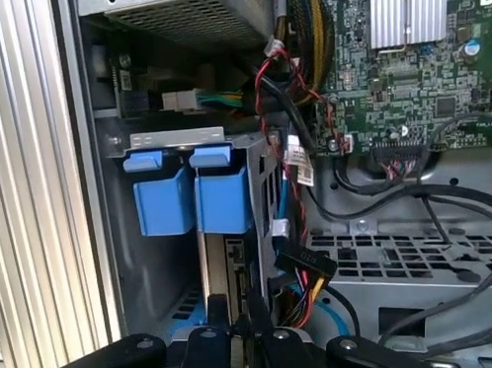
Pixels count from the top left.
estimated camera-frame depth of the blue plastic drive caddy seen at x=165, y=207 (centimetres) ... 18.2
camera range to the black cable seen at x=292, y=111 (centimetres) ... 21.4
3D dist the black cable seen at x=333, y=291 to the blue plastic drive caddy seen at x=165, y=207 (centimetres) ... 10.4
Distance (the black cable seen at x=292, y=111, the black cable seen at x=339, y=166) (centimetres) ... 9.4
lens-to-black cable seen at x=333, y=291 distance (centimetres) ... 21.3
